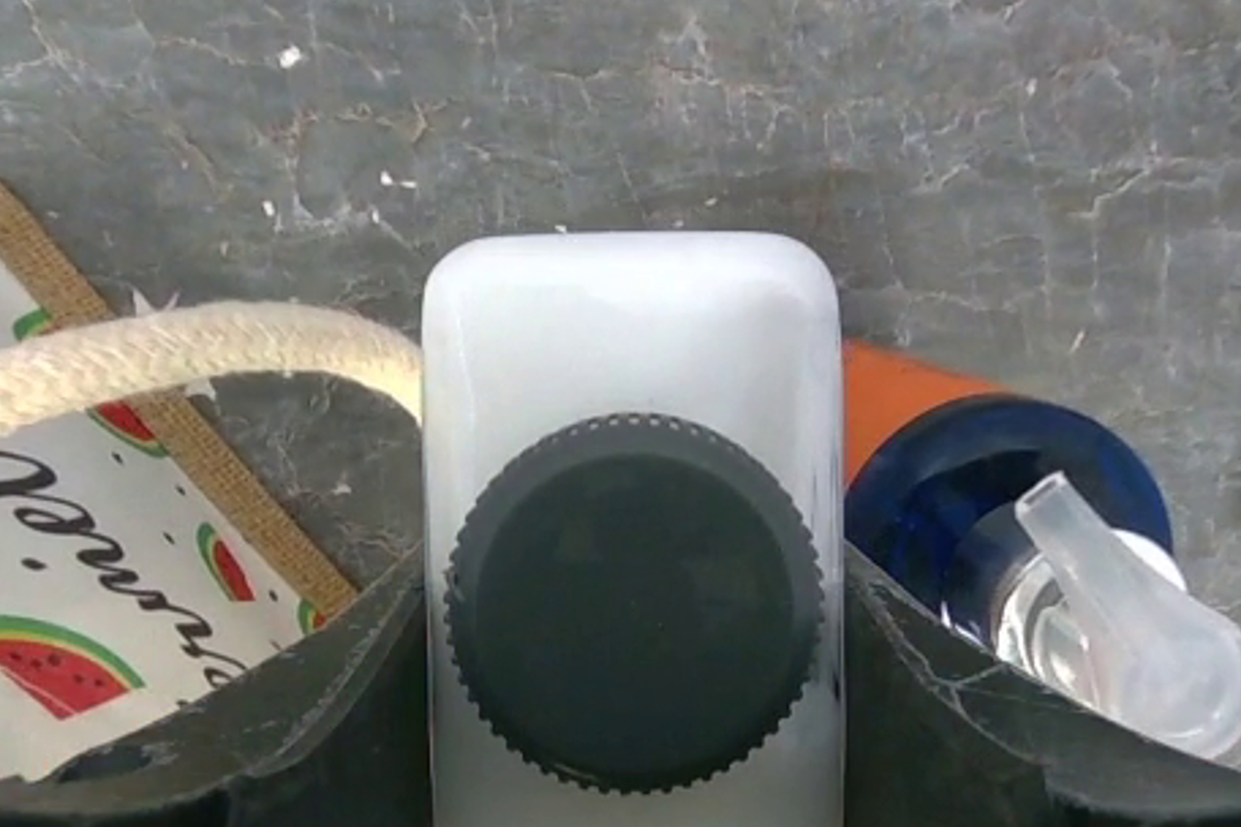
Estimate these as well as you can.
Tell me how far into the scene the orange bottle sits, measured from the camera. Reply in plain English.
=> It's roughly 19.3cm from the lens.
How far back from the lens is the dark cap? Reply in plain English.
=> That's 10.6cm.
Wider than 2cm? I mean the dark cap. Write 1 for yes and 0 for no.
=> 1
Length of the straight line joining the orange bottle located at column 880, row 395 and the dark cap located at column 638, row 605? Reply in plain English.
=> Close to 10.0cm.
